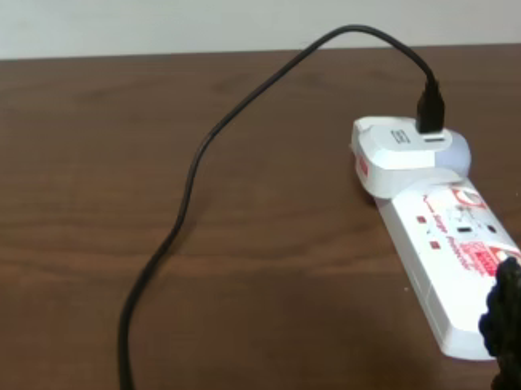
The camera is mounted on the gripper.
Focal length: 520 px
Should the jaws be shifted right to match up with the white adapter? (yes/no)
yes
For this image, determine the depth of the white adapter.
30.2 cm
